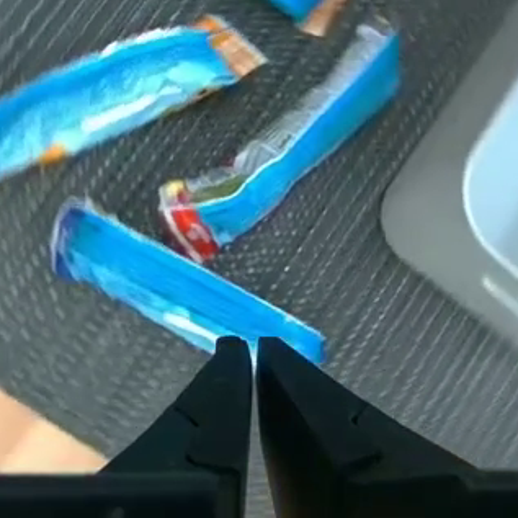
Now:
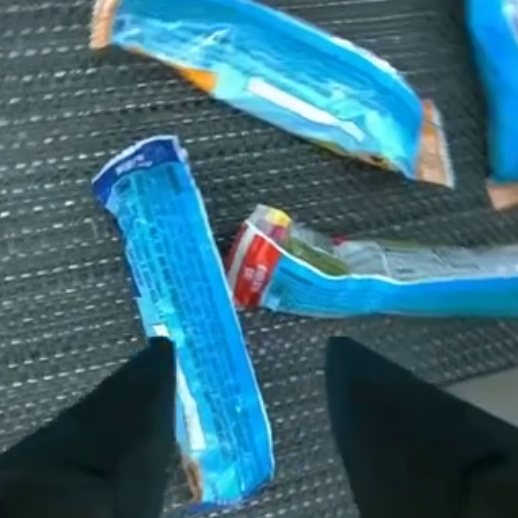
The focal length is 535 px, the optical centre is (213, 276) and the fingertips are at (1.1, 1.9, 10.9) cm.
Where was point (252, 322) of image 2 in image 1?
[228, 258]
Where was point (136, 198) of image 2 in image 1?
[83, 258]
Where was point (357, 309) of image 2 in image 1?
[277, 193]
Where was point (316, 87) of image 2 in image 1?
[121, 91]
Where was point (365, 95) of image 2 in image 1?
[153, 66]
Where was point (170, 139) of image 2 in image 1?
[71, 204]
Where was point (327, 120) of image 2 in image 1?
[150, 100]
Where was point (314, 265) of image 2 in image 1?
[221, 195]
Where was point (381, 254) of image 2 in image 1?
[262, 144]
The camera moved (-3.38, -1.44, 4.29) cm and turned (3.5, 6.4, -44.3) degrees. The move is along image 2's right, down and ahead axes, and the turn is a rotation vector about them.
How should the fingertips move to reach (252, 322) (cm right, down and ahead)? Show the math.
In image 1: (228, 258)
Lens distortion: small
With the camera's turn undone = (228, 258) rotated by (-3.5, -6.4, 44.3) degrees = (170, 281)
Parallax in x = 170 - 252 = -82 px
Pixels from centre = 170 - 213 = -43 px
Depth = (focal length * move right - pixels from centre * move ahead) / parallax = (535 * (-3.38) - (-43) * 4.29) / (-82) = (-1808.3 - (-184.47)) / (-82) = -1623.83 / (-82) = 19.8 cm
Right of the camera = (x - centre x) * depth / focal length = (252 - 213) * 19.8 / 535 = 1.4 cm
Down from the camera = (y - centre y) * depth / focal length = (322 - 276) * 19.8 / 535 = 1.7 cm
Offset = (right, down, depth) - fingertips = (1.4, 1.7, 19.8) - (1.1, 1.9, 10.9) = (0.3, -0.2, 8.9) cm
Between the fingers? no
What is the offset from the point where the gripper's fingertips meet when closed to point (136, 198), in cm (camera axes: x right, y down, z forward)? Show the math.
In image 1: (83, 258)
Lens distortion: small
With the camera's turn undone = (83, 258) rotated by (-3.5, -6.4, 44.3) degrees = (64, 177)
Parallax in x = 64 - 136 = -72 px
Pixels from centre = 64 - 213 = -149 px
Depth = (focal length * move right - pixels from centre * move ahead) / parallax = (535 * (-3.38) - (-149) * 4.29) / (-72) = (-1808.3 - (-639.21)) / (-72) = -1169.09 / (-72) = 16.2 cm
Right of the camera = (x - centre x) * depth / focal length = (136 - 213) * 16.2 / 535 = -2.3 cm
Down from the camera = (y - centre y) * depth / focal length = (198 - 276) * 16.2 / 535 = -2.4 cm
Offset = (right, down, depth) - fingertips = (-2.3, -2.4, 16.2) - (1.1, 1.9, 10.9) = (-3.4, -4.3, 5.3) cm
Between the fingers? no
